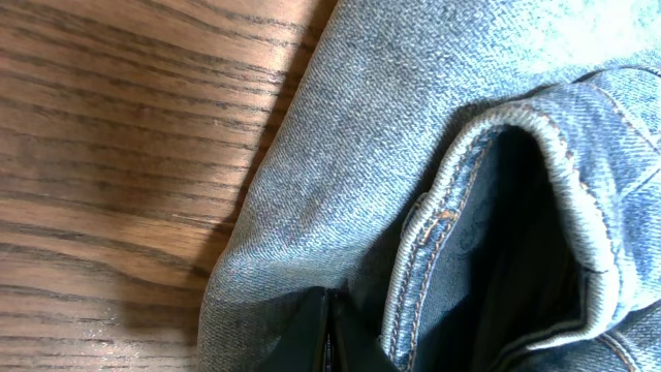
what is distance of point (27, 39) to the camera
[A] 11 cm
[B] 7 cm
Answer:
B
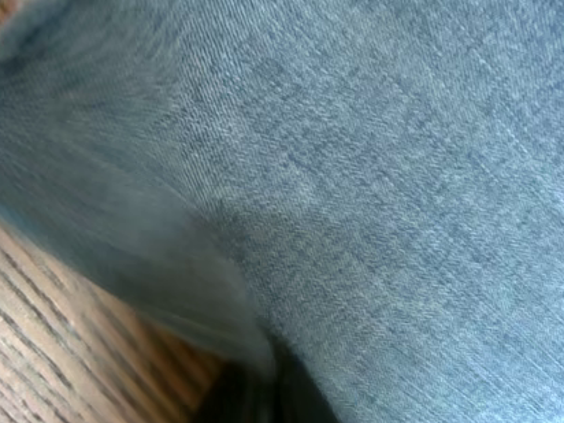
what is distance of point (345, 118) to the camera
[A] 68 cm
[B] 17 cm
[C] 34 cm
[D] 9 cm
Answer:
D
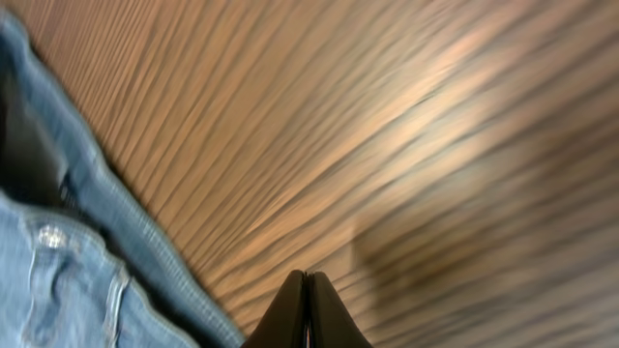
what is distance of point (177, 279) to the camera
[A] 38 cm
[B] 168 cm
[C] 18 cm
[D] 80 cm
Answer:
C
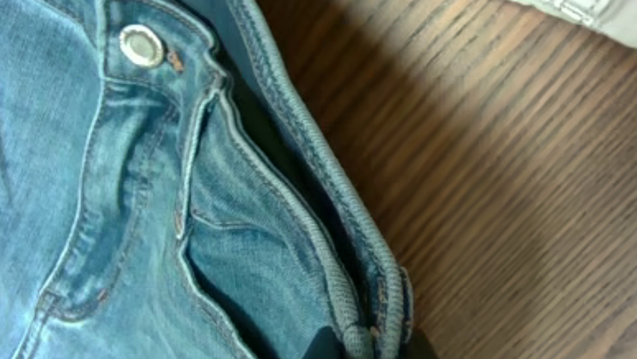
what is distance of point (532, 61) to the camera
[A] 19 cm
[B] 34 cm
Answer:
A
